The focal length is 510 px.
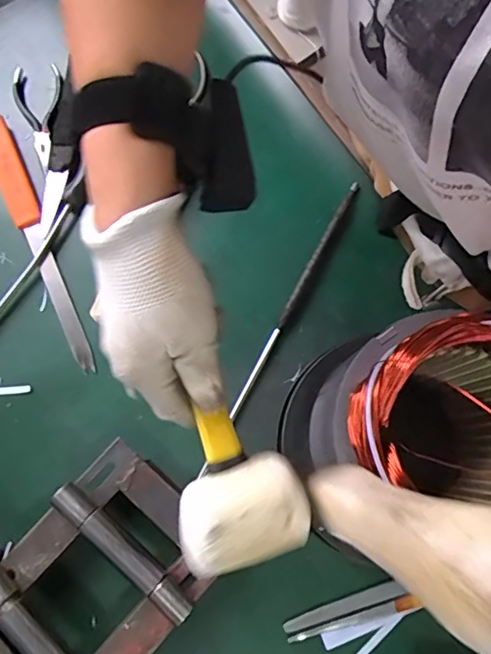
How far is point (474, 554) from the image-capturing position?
0.124 m

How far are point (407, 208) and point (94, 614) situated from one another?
406 millimetres

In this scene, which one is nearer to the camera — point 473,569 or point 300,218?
point 473,569

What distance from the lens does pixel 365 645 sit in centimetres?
41.7

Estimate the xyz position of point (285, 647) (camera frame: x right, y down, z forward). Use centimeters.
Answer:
(3.3, 26.3, 41.7)

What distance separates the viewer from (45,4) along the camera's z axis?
22.57 inches

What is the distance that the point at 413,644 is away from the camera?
1.365 feet

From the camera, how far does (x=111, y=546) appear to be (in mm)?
387

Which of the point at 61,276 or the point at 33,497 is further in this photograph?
the point at 61,276

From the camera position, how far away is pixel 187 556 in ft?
0.886

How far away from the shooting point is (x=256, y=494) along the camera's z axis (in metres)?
0.268

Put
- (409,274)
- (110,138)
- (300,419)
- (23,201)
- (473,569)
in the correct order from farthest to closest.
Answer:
1. (23,201)
2. (300,419)
3. (409,274)
4. (110,138)
5. (473,569)

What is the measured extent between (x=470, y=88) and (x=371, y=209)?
1.096 ft

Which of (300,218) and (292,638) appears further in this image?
(300,218)

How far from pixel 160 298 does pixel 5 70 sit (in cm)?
45.4

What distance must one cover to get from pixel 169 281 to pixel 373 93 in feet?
0.425

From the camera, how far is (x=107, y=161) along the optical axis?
0.237 meters

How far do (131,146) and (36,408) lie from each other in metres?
0.298

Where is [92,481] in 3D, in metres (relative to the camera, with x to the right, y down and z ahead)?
(-0.125, 0.126, 0.418)

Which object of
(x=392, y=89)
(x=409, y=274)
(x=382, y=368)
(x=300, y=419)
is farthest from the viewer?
(x=300, y=419)

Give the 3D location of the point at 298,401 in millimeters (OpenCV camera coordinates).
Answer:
(47, 65, 450)

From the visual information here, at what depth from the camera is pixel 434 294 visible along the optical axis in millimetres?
416

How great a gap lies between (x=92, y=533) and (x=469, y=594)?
33.3 cm
